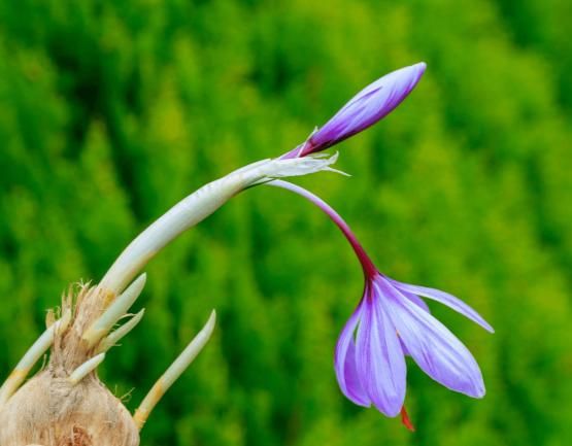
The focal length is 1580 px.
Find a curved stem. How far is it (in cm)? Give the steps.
Position in the image: (334, 218)
Edges: (274, 180), (376, 269)
Apparent size = √((376 - 274)² + (269 - 180)²) = 135 px
Real size ≈ 3.4 cm
Depth = focal length · real size / apparent size = 1580 · 3.4 / 135 = 39.8 cm
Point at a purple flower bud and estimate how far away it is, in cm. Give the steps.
Position in the image: (363, 109)
Edges: (282, 157), (425, 66)
Apparent size = √((425 - 282)² + (157 - 66)²) = 169 px
Real size ≈ 4.2 cm
Depth = focal length · real size / apparent size = 1580 · 4.2 / 169 = 39.3 cm
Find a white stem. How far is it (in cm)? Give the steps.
Position in the image: (201, 211)
Edges: (100, 283), (335, 156)
Apparent size = √((335 - 100)² + (283 - 156)²) = 267 px
Real size ≈ 6.5 cm
Depth = focal length · real size / apparent size = 1580 · 6.5 / 267 = 38.5 cm
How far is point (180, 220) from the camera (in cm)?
38.4
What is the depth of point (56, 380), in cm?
39.1
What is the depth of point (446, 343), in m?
0.399
